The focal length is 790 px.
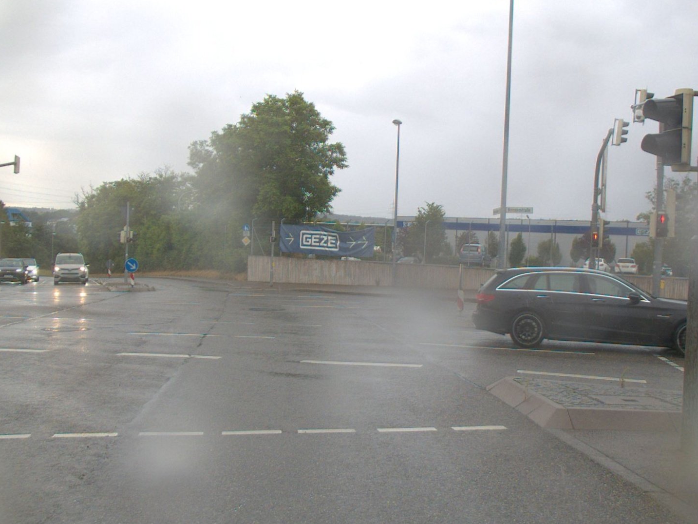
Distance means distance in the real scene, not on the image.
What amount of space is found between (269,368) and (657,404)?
5.18 meters

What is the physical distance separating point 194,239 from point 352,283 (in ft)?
104

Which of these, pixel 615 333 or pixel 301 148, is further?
pixel 301 148

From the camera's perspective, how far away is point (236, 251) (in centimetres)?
5137

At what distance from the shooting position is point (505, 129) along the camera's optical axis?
20.1 metres

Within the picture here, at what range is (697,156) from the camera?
21.1 ft

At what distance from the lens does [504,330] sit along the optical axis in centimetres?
1480

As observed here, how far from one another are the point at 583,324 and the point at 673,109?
8.54 meters

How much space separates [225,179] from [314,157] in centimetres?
986

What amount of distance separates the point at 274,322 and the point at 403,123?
22.3 m

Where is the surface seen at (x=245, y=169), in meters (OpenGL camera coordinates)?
(-6.80, 5.79, -51.44)

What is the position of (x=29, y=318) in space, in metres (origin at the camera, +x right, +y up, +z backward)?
(-8.00, -1.35, -19.56)

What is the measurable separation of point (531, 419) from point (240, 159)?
1823 inches

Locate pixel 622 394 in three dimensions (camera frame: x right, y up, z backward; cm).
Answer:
(290, -134, -845)

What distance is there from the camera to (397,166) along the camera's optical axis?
39316 millimetres

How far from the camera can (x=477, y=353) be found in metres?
13.2

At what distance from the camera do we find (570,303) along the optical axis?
14472 millimetres

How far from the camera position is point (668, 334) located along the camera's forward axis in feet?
46.2

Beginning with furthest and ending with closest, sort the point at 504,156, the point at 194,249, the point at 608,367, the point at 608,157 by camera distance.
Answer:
the point at 194,249 > the point at 608,157 > the point at 504,156 > the point at 608,367

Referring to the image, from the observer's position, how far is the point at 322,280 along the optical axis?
141 ft

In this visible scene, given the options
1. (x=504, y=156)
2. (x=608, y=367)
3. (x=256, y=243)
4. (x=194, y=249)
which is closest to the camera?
(x=608, y=367)

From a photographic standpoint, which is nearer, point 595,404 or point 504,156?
point 595,404
